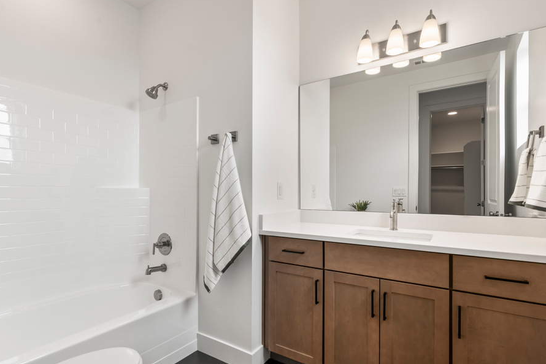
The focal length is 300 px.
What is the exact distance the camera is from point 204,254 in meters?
2.11

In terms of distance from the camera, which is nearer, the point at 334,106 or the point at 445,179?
the point at 445,179

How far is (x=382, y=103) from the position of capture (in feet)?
7.03

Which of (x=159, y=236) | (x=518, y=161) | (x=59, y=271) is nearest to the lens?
(x=518, y=161)

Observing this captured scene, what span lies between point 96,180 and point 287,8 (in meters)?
1.98

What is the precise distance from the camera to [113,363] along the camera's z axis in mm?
1152

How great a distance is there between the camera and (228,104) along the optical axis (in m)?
2.00

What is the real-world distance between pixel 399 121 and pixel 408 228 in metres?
0.72

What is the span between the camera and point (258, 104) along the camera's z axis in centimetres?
195

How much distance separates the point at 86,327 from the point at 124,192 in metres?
1.00

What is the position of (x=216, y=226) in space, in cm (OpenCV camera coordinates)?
(-36, 29, 187)

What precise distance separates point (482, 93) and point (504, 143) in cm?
32

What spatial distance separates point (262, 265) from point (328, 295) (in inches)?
18.9

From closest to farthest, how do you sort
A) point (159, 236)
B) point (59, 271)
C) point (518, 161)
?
1. point (518, 161)
2. point (59, 271)
3. point (159, 236)

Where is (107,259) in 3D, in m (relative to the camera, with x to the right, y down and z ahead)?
(-1.30, 0.61, 2.27)

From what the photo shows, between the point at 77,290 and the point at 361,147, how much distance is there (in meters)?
2.32

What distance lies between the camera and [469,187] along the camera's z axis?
184cm

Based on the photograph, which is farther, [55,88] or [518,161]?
[55,88]

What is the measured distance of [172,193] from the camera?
7.59 feet

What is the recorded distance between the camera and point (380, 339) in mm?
1524

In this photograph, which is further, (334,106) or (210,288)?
(334,106)

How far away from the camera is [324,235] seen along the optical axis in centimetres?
170

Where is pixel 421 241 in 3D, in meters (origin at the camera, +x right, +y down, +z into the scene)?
(0.73, 0.29, 1.49)
